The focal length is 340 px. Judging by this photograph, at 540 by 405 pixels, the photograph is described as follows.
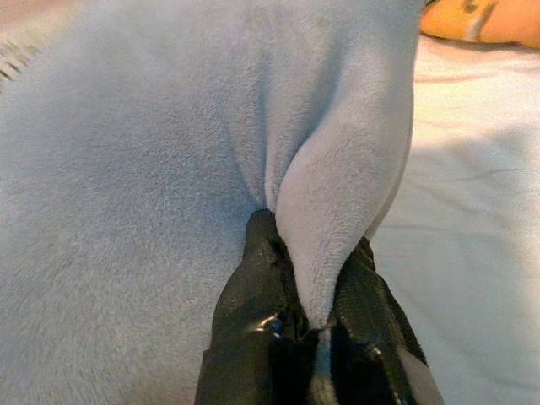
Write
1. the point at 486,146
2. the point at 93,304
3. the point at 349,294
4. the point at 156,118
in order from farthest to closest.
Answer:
the point at 486,146
the point at 156,118
the point at 93,304
the point at 349,294

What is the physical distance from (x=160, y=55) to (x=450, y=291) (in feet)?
0.713

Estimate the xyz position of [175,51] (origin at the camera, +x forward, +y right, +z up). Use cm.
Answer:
(10.9, -3.0, 4.8)

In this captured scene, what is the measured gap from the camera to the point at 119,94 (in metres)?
0.109

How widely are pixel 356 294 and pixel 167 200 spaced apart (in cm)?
6.1

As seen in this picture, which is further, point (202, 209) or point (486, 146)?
point (486, 146)

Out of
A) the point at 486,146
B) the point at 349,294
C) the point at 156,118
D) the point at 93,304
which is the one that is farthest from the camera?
the point at 486,146

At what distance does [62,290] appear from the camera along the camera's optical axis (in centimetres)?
8.4

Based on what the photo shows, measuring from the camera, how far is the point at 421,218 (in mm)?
274

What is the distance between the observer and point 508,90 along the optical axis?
0.340 m

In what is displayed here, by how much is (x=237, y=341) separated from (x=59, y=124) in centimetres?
9.3

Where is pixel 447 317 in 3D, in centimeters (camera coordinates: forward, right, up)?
(21.1, 11.1, -7.2)

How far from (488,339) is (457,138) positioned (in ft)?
0.655

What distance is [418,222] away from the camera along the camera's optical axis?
0.273m

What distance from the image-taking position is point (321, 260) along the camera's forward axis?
0.065m

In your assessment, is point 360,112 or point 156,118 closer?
point 360,112

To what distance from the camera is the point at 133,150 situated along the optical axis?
104 mm

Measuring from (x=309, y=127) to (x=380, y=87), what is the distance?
0.85 inches

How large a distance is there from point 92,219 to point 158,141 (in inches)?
1.16

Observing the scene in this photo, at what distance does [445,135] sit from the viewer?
33.7 centimetres

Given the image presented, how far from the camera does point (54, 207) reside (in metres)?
0.099

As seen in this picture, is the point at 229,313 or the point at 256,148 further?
the point at 256,148

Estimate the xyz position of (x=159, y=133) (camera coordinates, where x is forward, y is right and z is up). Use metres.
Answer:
(0.105, -0.034, 0.021)
